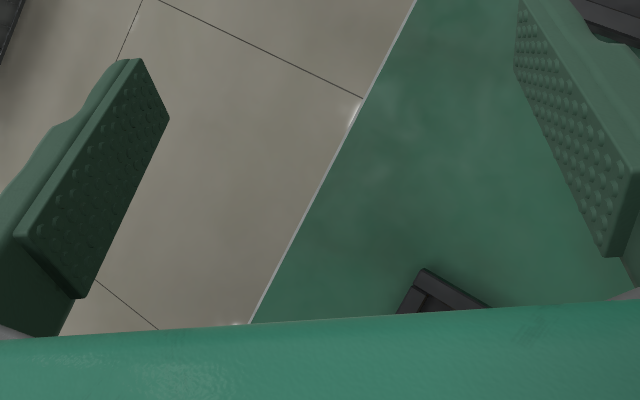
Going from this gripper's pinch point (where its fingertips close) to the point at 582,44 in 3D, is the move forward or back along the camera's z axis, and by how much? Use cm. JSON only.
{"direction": "back", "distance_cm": 4.0}

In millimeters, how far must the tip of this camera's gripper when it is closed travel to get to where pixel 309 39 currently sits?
1139

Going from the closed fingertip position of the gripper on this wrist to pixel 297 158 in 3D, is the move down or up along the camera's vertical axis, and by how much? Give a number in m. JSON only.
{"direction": "up", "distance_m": 0.065}

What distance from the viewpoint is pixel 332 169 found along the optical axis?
0.339m

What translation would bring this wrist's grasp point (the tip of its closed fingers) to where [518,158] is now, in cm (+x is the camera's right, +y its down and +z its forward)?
(12.0, 1.4, 15.6)

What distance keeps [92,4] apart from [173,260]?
823mm

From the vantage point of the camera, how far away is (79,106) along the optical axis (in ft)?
4.864

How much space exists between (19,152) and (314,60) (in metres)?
1.036

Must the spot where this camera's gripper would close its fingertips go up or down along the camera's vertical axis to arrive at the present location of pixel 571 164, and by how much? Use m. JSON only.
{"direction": "down", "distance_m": 0.032}

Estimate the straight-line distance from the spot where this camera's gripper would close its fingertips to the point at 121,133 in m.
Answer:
0.059

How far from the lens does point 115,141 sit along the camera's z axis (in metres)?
0.123

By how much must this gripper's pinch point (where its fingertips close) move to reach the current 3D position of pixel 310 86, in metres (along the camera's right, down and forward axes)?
(-0.025, -0.244, 1.074)

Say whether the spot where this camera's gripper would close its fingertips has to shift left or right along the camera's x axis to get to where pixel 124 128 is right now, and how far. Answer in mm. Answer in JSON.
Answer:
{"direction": "left", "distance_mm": 53}

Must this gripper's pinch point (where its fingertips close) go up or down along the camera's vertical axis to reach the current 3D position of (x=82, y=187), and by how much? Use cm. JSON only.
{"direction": "down", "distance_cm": 3.7}

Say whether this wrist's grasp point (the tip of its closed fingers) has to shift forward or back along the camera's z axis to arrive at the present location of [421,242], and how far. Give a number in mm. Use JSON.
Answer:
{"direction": "forward", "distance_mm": 175}

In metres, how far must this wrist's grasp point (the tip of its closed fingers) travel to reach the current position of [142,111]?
0.054

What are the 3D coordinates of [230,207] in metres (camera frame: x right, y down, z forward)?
(-0.236, 0.020, 1.285)

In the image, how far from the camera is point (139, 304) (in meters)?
1.380

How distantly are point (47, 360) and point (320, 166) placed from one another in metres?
1.150

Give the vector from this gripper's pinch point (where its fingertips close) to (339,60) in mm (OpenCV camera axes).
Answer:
(46, -302, 1049)
